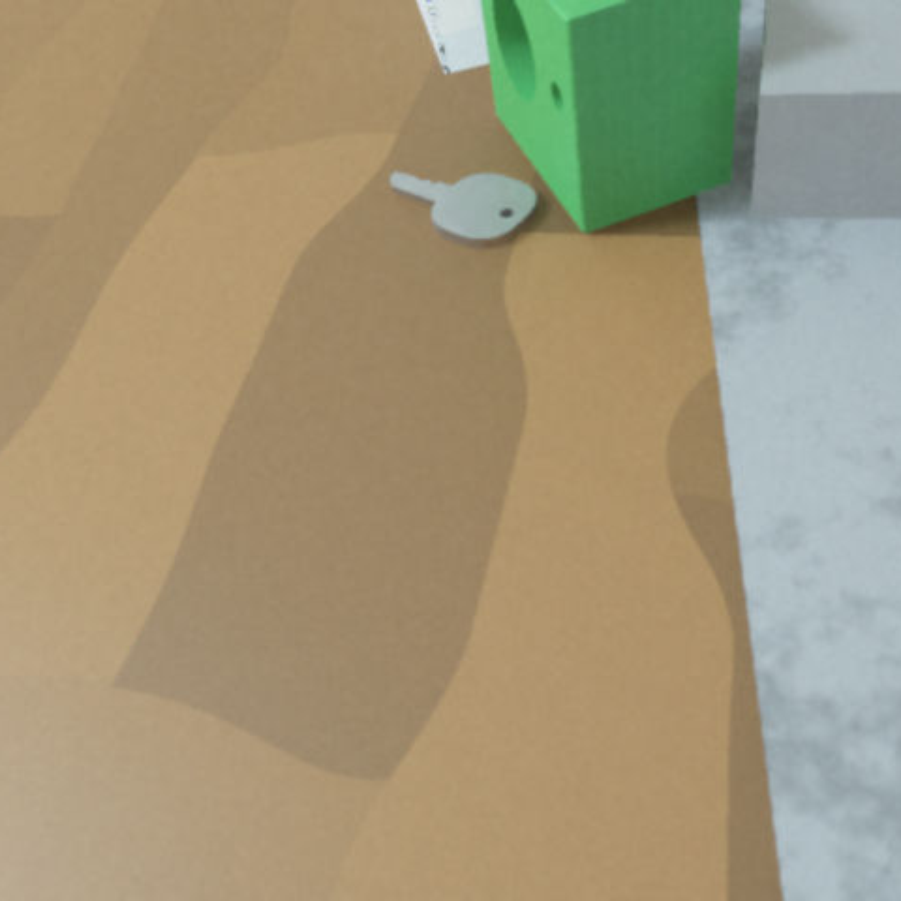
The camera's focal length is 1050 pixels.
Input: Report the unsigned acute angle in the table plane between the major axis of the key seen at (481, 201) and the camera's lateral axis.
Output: 38 degrees
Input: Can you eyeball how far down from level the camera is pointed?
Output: 49 degrees
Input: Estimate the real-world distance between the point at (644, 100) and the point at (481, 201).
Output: 5.3 cm
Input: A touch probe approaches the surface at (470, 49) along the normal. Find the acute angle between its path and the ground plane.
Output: 46 degrees
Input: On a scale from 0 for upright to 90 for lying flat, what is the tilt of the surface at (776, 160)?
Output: 0 degrees
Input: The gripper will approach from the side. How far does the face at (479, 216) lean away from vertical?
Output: 90 degrees
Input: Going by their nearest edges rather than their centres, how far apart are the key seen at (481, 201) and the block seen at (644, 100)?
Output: 0.5 cm
